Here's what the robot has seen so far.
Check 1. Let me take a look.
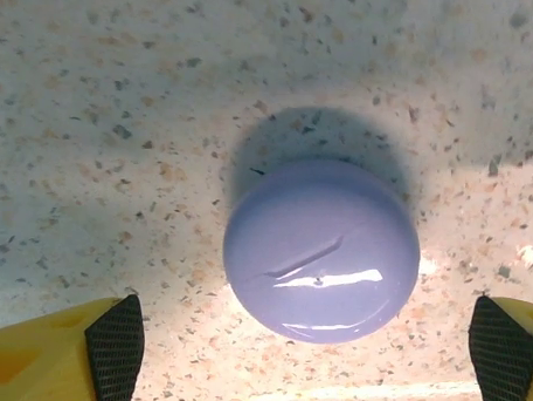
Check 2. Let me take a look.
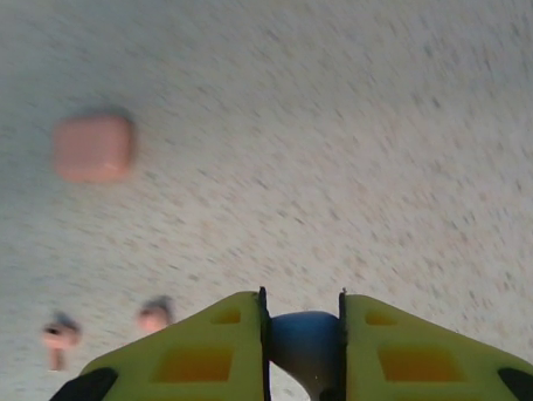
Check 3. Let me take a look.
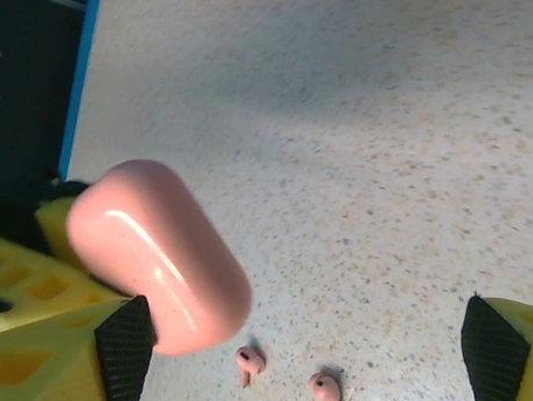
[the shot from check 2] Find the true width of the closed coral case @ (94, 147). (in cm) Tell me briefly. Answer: roughly 5.5 cm
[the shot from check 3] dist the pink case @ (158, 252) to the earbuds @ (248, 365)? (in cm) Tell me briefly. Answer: ~24.7 cm
